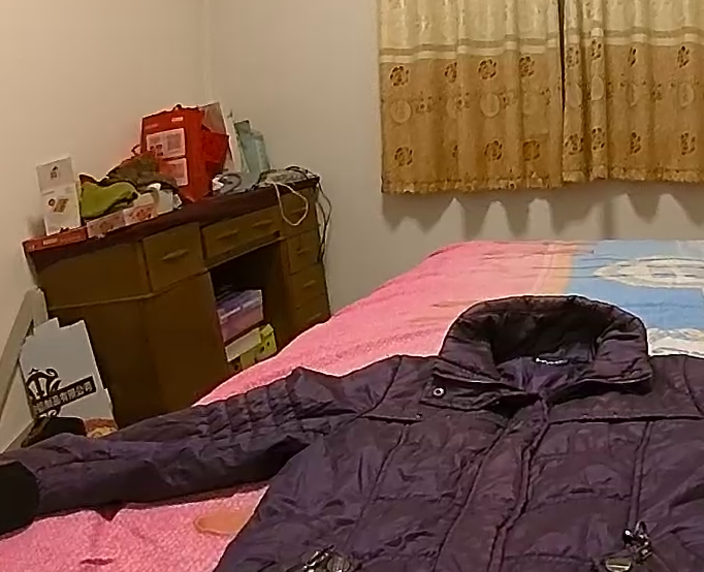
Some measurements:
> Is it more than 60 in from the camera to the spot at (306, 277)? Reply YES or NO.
YES.
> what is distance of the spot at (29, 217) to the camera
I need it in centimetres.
Roughly 212.1 cm.
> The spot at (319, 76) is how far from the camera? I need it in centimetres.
I'd estimate 280.7 cm.
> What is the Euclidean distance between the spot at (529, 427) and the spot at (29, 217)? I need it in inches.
approx 82.8 in
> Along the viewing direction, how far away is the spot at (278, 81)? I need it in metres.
The camera is 2.891 m from the spot at (278, 81).
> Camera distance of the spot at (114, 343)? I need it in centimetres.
Maybe 207.4 cm.
